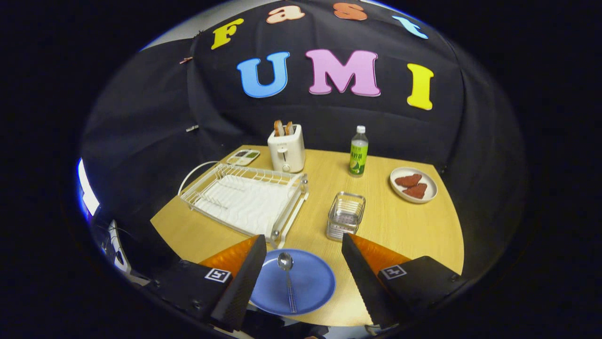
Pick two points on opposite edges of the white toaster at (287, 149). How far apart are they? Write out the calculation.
True size ≈ 12.7 cm
Edge pixels: (270, 152), (304, 147)
Size in the image = sqrt((304 - 270)^2 + (152 - 147)^2) = 34 px
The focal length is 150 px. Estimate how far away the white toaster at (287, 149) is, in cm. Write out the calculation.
Depth = focal length * true size / size in the image = 150 * 12.7 / 34 = 56.0 cm
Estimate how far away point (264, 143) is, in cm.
93.1
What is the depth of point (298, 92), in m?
0.67
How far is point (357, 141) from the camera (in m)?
0.49
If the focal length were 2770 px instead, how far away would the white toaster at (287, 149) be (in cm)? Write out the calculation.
Depth = focal length * true size / size in the image = 2770 * 12.7 / 34 = 1034.7 cm
